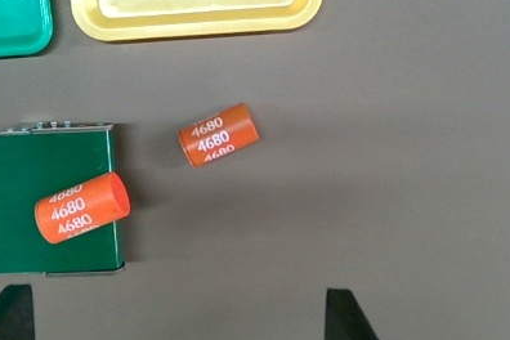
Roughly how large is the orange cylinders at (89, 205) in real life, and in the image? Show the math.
True size ~ 9.5 cm
Opposite edges: (37, 226), (127, 190)
Size in the image = sqrt((127 - 37)**2 + (226 - 190)**2) = 97 px
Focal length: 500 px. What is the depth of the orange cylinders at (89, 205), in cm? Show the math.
Depth = focal length * true size / size in the image = 500 * 9.5 / 97 = 49.0 cm
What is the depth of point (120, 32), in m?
0.533
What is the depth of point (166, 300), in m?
0.607
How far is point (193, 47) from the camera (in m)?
0.557
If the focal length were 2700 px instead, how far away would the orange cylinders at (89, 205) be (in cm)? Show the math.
Depth = focal length * true size / size in the image = 2700 * 9.5 / 97 = 264.4 cm
